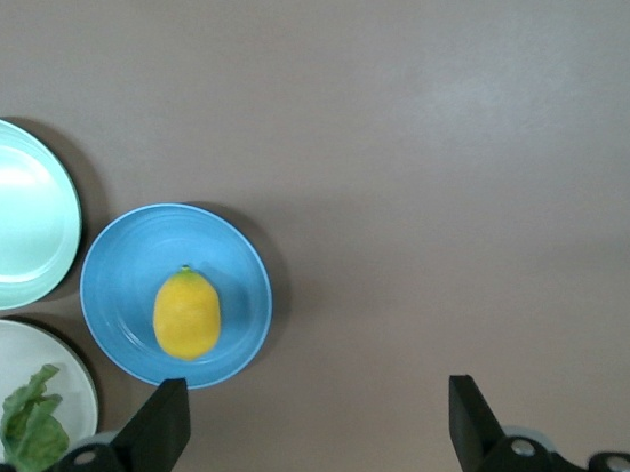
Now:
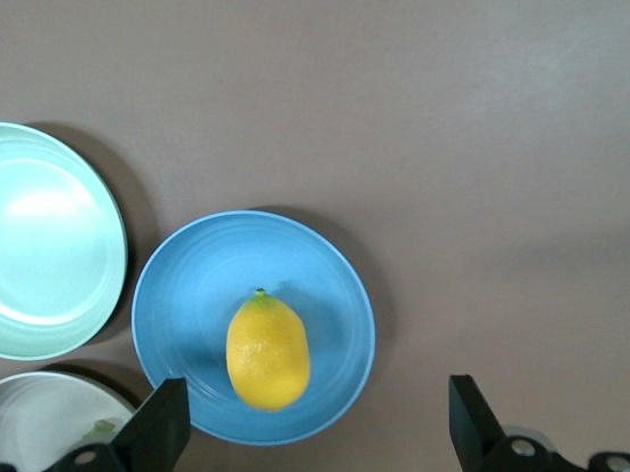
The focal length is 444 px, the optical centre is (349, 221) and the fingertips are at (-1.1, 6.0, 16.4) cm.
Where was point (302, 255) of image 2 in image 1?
[222, 242]
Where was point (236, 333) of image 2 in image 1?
[162, 298]
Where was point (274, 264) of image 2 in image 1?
[200, 247]
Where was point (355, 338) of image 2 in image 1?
[258, 310]
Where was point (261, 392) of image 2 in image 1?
[178, 345]
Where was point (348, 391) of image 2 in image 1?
[248, 351]
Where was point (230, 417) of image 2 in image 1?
[154, 366]
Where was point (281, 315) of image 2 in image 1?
[200, 287]
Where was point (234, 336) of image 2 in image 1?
[161, 300]
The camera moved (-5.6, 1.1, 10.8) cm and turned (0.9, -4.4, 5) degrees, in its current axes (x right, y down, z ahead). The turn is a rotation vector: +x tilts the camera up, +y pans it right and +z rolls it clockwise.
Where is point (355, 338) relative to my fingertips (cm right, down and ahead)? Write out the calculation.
Same point in image 1: (258, 310)
Lens distortion: small
Corrected for the turn = (258, 310) rotated by (-0.9, 4.4, -5) degrees = (301, 322)
Parallax in x = 301 - 355 = -54 px
Pixels from centre = 301 - 349 = -48 px
Depth = (focal length * move right - pixels from centre * move ahead) / parallax = (444 * (-5.6) - (-48) * 10.8) / (-54) = (-2486.4 - (-518.4)) / (-54) = -1968 / (-54) = 36.4 cm
Right of the camera = (x - centre x) * depth / focal length = (355 - 349) * 36.4 / 444 = 0.5 cm
Down from the camera = (y - centre y) * depth / focal length = (338 - 221) * 36.4 / 444 = 9.6 cm
Offset = (right, down, depth) - fingertips = (0.5, 9.6, 36.4) - (-1.1, 6.0, 16.4) = (1.6, 3.6, 20.0) cm
Between the fingers? no
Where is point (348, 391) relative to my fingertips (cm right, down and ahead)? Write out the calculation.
Same point in image 1: (248, 351)
Lens distortion: small
Corrected for the turn = (248, 351) rotated by (-0.9, 4.4, -5) degrees = (295, 364)
Parallax in x = 295 - 348 = -53 px
Pixels from centre = 295 - 349 = -54 px
Depth = (focal length * move right - pixels from centre * move ahead) / parallax = (444 * (-5.6) - (-54) * 10.8) / (-53) = (-2486.4 - (-583.2)) / (-53) = -1903.2 / (-53) = 35.9 cm
Right of the camera = (x - centre x) * depth / focal length = (348 - 349) * 35.9 / 444 = -0.1 cm
Down from the camera = (y - centre y) * depth / focal length = (391 - 221) * 35.9 / 444 = 13.7 cm
Offset = (right, down, depth) - fingertips = (-0.1, 13.7, 35.9) - (-1.1, 6.0, 16.4) = (1.0, 7.7, 19.5) cm
Between the fingers? no
